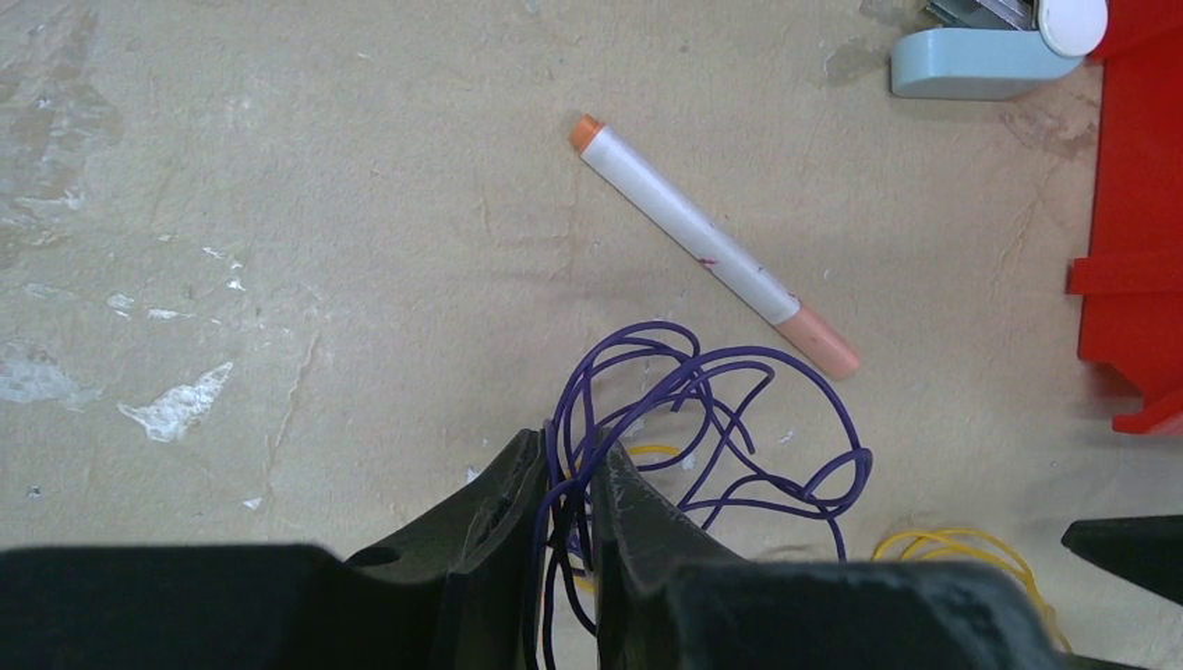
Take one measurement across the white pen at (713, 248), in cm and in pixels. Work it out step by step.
Physical span ≈ 12.2 cm
Edges: (575, 125), (853, 372)
Span in pixels = √((853 - 575)² + (372 - 125)²) = 372 px
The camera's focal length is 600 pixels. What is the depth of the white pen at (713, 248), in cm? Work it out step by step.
Depth = focal length · physical span / span in pixels = 600 · 12.2 / 372 = 19.7 cm
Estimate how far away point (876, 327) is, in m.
0.216
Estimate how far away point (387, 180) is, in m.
0.181
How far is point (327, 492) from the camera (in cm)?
18.0
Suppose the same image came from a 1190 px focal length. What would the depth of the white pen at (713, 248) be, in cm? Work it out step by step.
Depth = focal length · physical span / span in pixels = 1190 · 12.2 / 372 = 39.0 cm
